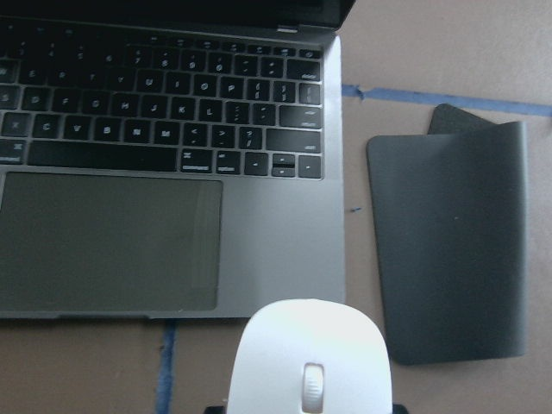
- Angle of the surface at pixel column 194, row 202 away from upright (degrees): 89
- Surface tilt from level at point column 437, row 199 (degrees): 6
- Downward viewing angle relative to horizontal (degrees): 75
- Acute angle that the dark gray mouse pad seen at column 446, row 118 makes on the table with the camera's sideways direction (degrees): 3
